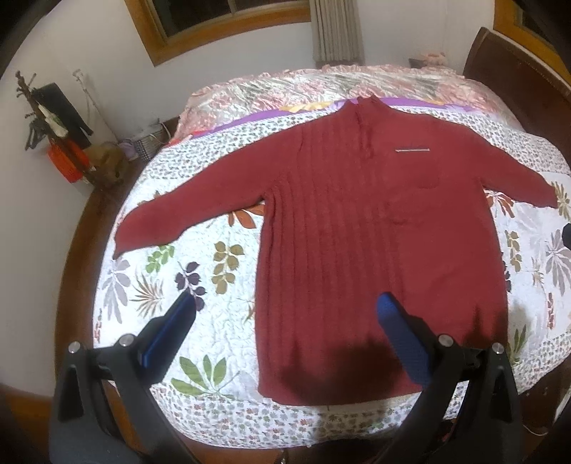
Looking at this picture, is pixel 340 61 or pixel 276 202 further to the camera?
pixel 340 61

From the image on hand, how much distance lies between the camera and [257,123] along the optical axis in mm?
516

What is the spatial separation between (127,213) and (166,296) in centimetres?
24.8

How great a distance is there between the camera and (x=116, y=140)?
1.723 m

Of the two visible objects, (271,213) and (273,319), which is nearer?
(273,319)

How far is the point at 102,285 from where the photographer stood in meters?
0.415

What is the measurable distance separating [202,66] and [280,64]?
2.202 ft

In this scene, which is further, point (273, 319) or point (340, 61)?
point (340, 61)

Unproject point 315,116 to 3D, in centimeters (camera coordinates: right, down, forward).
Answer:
(6.9, -28.7, 47.5)

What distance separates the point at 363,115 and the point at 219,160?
0.355m

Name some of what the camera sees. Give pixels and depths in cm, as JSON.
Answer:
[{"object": "bed", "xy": [221, 321], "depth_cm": 33.1}]

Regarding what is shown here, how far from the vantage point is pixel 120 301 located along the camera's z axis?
367 mm

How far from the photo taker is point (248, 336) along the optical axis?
32.5 cm

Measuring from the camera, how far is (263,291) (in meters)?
0.336

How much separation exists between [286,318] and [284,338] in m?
0.031

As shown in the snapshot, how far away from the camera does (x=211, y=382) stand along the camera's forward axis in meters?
0.296

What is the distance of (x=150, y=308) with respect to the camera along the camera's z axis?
0.363 meters

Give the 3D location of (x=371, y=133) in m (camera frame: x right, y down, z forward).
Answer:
(0.186, -0.220, 0.419)
